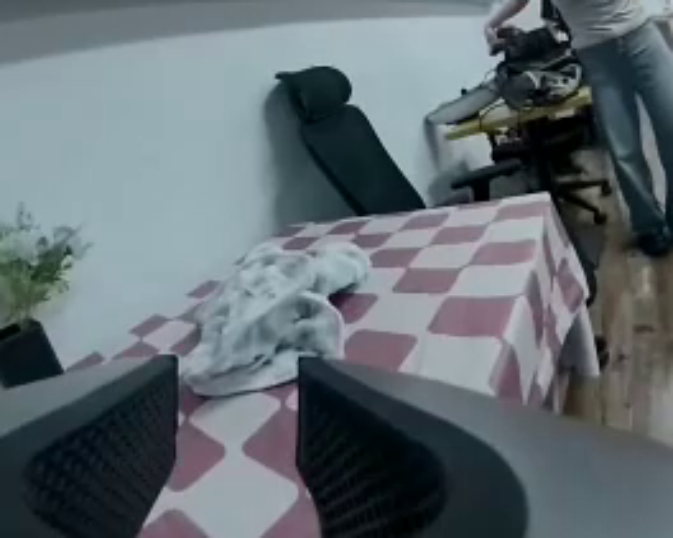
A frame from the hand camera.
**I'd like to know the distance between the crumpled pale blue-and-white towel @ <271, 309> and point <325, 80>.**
about 90.7 centimeters

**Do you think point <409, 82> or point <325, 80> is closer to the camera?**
point <325, 80>

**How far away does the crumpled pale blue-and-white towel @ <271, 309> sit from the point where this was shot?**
about 41.3 centimeters

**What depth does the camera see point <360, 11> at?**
about 148.8 centimeters

